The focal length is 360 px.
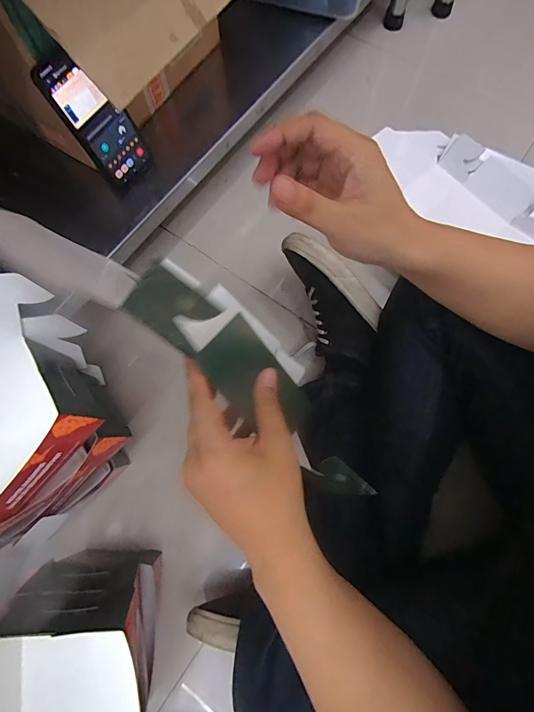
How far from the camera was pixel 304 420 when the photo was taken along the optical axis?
0.464 m

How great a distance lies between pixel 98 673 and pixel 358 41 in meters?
1.169

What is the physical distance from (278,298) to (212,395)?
14.86 inches

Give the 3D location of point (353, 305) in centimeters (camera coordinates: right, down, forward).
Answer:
(12.3, -7.1, 51.2)

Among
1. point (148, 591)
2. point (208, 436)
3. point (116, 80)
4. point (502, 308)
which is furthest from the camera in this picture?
point (148, 591)

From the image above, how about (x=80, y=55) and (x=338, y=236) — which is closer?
(x=338, y=236)

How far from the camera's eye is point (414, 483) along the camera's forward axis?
43.4 centimetres

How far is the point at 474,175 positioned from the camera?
653 mm

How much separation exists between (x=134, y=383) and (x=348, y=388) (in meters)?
0.328

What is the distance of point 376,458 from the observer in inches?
17.66

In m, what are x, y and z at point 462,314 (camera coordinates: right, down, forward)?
(0.183, -0.039, 0.339)

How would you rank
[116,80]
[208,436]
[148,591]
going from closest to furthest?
[208,436] < [116,80] < [148,591]

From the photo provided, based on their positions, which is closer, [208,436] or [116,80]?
[208,436]

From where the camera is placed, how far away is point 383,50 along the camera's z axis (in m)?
0.795

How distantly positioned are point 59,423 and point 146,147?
39.4 cm

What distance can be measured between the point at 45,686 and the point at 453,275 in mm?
593

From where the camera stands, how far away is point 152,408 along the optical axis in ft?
1.886

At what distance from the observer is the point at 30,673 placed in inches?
15.62

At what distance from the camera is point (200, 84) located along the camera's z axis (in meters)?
0.600

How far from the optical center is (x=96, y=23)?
35.3 centimetres

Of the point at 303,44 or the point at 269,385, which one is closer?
the point at 269,385

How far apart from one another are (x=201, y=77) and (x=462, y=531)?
0.754 metres

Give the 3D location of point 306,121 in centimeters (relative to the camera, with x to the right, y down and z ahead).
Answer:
(2.7, -16.2, 24.9)
